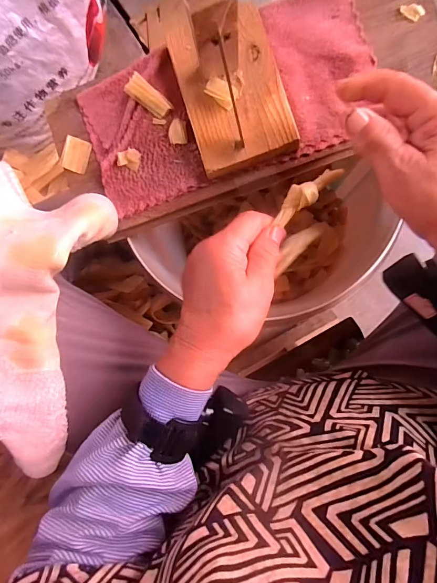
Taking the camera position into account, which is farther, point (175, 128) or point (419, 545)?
point (175, 128)

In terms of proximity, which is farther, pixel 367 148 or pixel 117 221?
pixel 117 221

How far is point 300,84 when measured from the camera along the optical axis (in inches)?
13.55

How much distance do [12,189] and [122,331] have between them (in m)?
0.18

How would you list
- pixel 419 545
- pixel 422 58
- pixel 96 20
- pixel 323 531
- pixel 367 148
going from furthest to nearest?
pixel 96 20, pixel 422 58, pixel 367 148, pixel 323 531, pixel 419 545

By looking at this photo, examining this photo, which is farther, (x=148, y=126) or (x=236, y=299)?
(x=148, y=126)

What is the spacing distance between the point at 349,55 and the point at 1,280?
13.89 inches

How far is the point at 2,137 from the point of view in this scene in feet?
1.97

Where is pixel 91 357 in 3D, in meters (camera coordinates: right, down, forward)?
(-0.111, 0.058, 0.319)

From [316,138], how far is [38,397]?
33.5cm

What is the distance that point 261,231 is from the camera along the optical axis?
28.3cm

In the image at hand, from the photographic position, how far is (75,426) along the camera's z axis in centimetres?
32.7

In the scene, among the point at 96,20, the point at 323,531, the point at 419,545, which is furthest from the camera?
the point at 96,20

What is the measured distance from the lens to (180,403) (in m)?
0.26

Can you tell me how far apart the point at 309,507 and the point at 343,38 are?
38.6cm

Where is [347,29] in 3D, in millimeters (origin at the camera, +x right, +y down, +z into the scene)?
(119, -240, 335)

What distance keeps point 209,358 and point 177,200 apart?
0.590 feet

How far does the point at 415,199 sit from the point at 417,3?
0.760ft

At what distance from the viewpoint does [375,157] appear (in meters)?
0.25

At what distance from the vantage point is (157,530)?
28.2 centimetres

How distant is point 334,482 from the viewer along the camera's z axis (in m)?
0.23

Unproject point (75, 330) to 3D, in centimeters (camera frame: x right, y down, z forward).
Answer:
(-12.4, 3.4, 31.7)

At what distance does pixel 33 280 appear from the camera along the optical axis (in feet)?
0.89
